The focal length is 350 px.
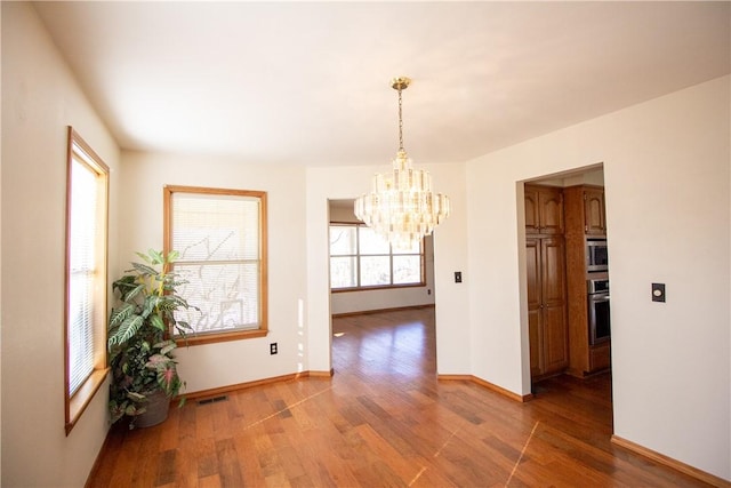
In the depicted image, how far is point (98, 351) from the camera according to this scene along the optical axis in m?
2.54

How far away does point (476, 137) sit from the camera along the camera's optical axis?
9.86 ft

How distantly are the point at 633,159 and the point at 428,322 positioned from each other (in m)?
5.09

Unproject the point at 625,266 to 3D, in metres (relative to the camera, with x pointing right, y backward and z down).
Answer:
(1.85, -2.47, 0.16)

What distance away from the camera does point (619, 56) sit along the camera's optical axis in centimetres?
176

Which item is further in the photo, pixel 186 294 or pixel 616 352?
pixel 186 294

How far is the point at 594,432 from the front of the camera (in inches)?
105

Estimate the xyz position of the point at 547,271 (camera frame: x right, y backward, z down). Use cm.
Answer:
(196, -373, 30)

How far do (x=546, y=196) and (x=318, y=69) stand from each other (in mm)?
2940

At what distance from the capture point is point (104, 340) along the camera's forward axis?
2584mm

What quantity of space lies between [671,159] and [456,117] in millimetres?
1382

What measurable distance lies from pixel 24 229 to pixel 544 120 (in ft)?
10.2

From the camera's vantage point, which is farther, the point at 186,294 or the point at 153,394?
the point at 186,294

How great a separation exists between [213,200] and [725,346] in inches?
163

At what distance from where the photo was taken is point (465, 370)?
12.4 ft

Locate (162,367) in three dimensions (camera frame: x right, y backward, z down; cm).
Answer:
(-160, -273, 97)

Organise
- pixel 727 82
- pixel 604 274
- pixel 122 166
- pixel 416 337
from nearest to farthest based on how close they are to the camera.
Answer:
pixel 727 82 → pixel 122 166 → pixel 604 274 → pixel 416 337

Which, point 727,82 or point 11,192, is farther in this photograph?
point 727,82

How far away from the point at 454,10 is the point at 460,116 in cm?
114

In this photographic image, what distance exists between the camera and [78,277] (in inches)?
87.5

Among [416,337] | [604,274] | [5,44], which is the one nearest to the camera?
[5,44]

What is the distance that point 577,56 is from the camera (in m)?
1.75

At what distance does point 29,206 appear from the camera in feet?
4.60
